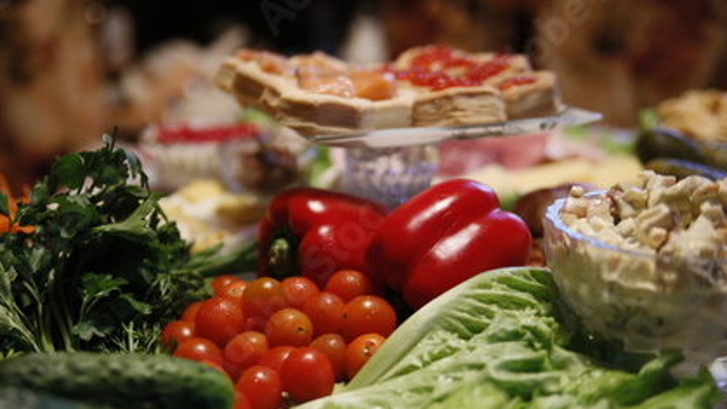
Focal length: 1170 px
What's the spatial distance between the surface at (396, 106) and the white plate at (455, 130)? (in m) No need to be exact. Return JSON. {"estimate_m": 0.04}
Give me the depth of the white plate at (455, 130). (in m) No need to be exact. Return JSON. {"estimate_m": 0.69}
Please report the distance between the lens and the surface at (7, 328). (in m) No need to be exact. Return JSON. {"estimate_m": 0.58}
I want to know how far the surface at (646, 231) is from the camera. (in m) No need to be exact. Return JSON. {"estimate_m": 0.52}
Guess how far the surface at (667, 231) is from the lens. (in m) No need to be exact. Return JSON. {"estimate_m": 0.52}
How far is it from the surface at (667, 231) over to the surface at (646, 231)? (in m) No need to be exact. Return JSON. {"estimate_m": 0.01}
What's the range from the camera to the surface at (396, 106)? (in m) No need to be exact. Return JSON. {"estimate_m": 0.71}
